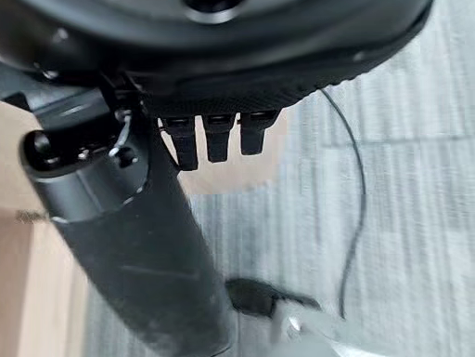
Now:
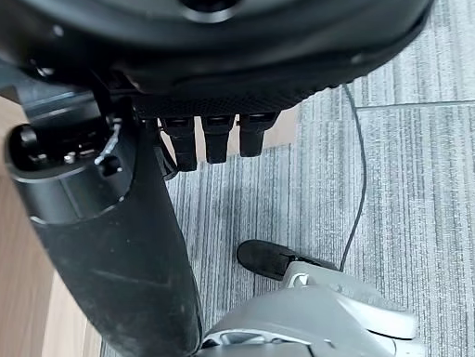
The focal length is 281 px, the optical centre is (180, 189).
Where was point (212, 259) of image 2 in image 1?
hidden
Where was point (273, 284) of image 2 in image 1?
[259, 324]
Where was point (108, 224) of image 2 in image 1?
on the gripper
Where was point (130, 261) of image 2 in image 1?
on the gripper
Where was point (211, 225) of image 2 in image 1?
hidden
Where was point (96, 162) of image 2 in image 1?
moved
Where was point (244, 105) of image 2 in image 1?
on the gripper
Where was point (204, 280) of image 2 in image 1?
hidden
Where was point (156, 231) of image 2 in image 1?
on the gripper
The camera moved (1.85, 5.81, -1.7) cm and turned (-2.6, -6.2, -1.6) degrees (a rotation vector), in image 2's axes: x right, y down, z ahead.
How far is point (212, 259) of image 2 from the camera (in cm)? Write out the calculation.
Match in image 1: hidden, so can't triangulate
Depth by eye: about 61.6 cm
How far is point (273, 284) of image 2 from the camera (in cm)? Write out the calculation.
Match in image 1: (259, 324)
Lens distortion: small
Without the rotation = (259, 324) rotated by (2.6, 6.2, 1.6) degrees = (287, 316)
Parallax in y = 316 - 284 = 32 px
Pixels from centre = 316 - 189 = 127 px
Depth = (focal length * move down - pixels from centre * move ahead) / parallax = (281 * 5.81 - 127 * (-1.7)) / 32 = (1632.61 - (-215.9)) / 32 = 1848.51 / 32 = 57.8 cm
